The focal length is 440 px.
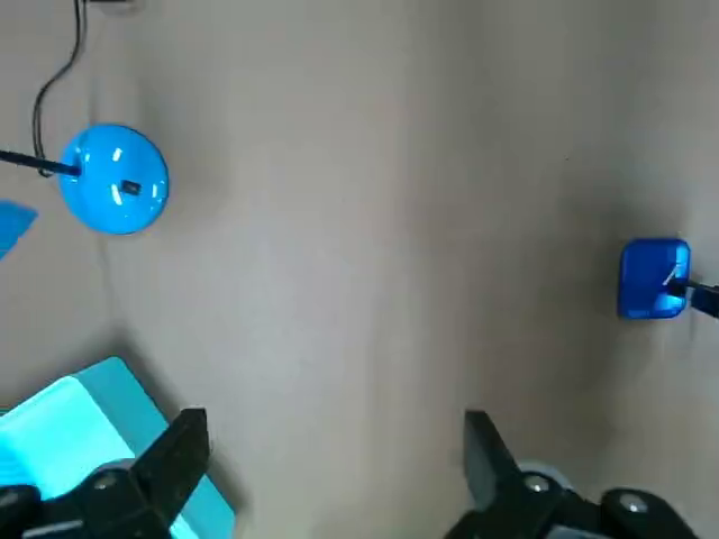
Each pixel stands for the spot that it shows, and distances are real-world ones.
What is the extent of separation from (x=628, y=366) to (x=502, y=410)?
188 mm

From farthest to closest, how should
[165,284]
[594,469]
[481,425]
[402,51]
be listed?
[594,469]
[165,284]
[402,51]
[481,425]

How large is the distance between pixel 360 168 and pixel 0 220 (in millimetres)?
386

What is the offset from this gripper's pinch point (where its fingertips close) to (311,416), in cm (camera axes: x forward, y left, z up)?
(46.9, 6.3, -15.1)

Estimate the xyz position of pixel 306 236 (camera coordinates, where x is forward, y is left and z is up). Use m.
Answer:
(0.585, 0.074, 0.053)

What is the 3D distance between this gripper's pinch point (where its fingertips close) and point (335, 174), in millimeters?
456

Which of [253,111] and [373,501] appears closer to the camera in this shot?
[253,111]

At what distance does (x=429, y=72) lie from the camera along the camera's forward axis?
0.553 meters

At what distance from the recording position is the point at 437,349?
1.999 feet

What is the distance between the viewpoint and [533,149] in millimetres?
568

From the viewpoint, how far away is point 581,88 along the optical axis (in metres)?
0.556

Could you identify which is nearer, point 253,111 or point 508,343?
point 253,111

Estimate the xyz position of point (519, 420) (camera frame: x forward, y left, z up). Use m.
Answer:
(0.625, -0.228, -0.209)

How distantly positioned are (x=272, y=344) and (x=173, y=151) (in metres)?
0.289

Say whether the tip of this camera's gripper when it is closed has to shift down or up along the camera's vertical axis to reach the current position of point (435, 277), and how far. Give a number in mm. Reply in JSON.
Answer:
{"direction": "up", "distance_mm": 48}

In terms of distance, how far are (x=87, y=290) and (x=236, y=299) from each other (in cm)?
20.8

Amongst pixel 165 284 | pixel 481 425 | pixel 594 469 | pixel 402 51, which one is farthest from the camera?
pixel 594 469

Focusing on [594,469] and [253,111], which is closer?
[253,111]

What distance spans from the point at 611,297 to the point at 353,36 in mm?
489

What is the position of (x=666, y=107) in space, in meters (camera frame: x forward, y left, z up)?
(0.559, -0.395, 0.218)

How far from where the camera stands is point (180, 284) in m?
0.596

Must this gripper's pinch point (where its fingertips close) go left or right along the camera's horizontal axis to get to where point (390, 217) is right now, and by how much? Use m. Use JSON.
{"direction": "right", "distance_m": 0.047}

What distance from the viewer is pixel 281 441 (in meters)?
0.631

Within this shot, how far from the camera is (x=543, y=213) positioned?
58.1cm

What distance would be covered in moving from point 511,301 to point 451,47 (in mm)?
341

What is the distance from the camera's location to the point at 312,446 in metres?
0.632

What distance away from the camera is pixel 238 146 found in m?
0.568
